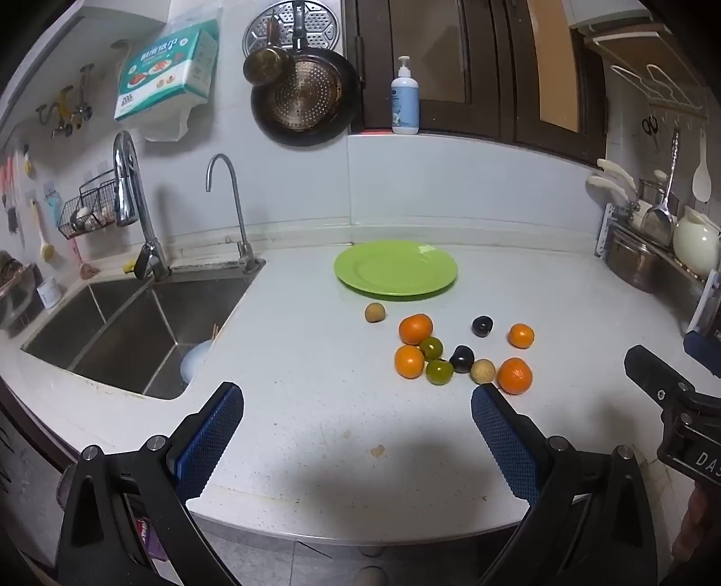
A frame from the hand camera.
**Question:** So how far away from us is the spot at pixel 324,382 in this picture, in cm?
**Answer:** Roughly 29.0cm

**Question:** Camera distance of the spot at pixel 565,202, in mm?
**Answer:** Roughly 529mm

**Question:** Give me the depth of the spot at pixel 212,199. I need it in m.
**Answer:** Roughly 0.573m

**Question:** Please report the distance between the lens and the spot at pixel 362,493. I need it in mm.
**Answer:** Roughly 186mm

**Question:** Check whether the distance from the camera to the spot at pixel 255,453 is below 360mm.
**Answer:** Yes

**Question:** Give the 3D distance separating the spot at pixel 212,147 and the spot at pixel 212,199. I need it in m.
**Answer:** Roughly 0.132m

